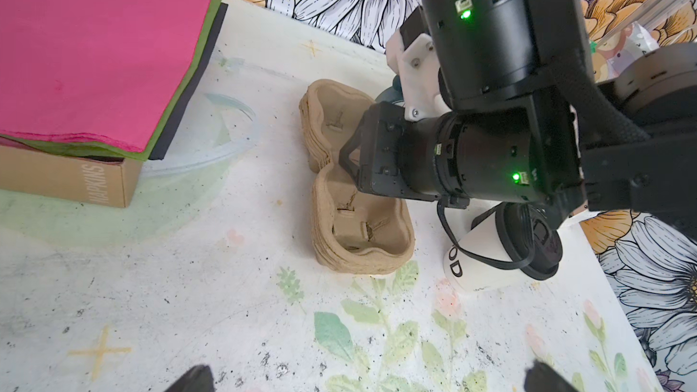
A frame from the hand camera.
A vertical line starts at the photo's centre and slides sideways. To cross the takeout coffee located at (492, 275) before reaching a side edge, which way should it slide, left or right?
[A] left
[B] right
B
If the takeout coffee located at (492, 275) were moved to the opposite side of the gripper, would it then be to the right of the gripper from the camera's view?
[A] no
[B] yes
A
